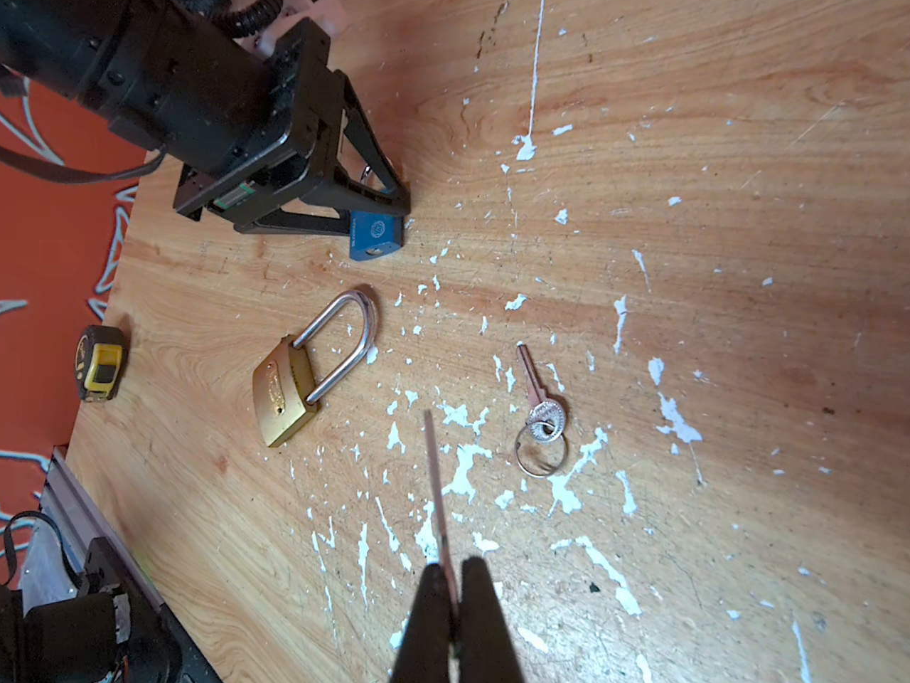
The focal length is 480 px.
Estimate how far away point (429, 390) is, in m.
0.26
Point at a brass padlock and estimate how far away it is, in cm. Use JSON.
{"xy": [288, 394], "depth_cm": 30.9}
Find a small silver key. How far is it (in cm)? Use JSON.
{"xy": [544, 415], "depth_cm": 21.5}
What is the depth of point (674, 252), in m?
0.20
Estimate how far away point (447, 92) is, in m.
0.29
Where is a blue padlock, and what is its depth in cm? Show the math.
Position in the image: (374, 231)
Edges: (350, 236), (403, 236)
Size in the image = 403 - 350 = 53 px
Real size: about 3.3 cm
Distance = focal length * real size / size in the image = 480 * 3.3 / 53 = 29.9 cm
